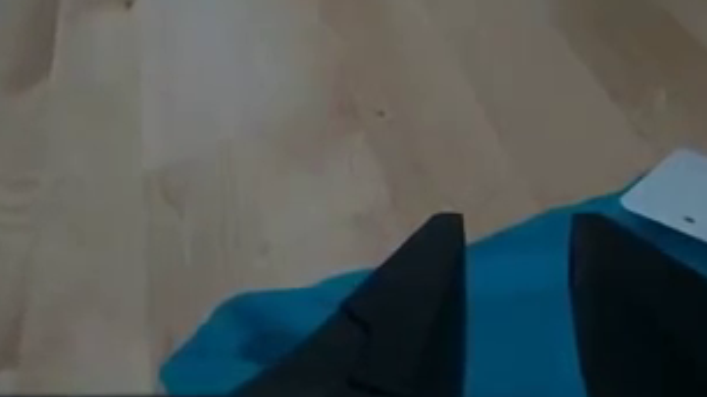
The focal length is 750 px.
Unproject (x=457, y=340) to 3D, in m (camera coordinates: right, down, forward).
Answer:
(0.012, 0.016, 0.089)

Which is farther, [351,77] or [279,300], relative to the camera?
[351,77]

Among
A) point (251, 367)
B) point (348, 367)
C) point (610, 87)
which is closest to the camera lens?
point (348, 367)

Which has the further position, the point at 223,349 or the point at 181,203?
the point at 181,203

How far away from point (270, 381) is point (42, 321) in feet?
0.76

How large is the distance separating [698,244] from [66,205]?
235 millimetres

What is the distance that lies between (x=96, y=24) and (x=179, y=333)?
209 mm

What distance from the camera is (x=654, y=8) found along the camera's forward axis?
0.29 meters

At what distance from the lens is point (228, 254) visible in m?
0.27

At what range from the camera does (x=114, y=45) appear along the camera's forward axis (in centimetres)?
38.0

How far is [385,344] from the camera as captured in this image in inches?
2.69

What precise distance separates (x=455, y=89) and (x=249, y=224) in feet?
0.31

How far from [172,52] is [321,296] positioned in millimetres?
181

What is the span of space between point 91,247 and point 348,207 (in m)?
0.10

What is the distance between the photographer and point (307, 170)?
0.29 meters

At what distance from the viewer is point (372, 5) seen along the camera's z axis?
345mm

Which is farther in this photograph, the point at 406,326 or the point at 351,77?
the point at 351,77

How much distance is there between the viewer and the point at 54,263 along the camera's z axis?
290 mm

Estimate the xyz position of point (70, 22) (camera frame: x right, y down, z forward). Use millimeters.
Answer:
(-147, -93, 405)

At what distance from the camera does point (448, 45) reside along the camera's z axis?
0.31 m

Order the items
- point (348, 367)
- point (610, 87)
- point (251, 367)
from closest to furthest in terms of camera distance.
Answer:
point (348, 367) → point (251, 367) → point (610, 87)

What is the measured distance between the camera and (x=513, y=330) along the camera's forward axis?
207 mm

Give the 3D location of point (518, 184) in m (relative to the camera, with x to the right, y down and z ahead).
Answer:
(0.057, -0.005, 0.254)
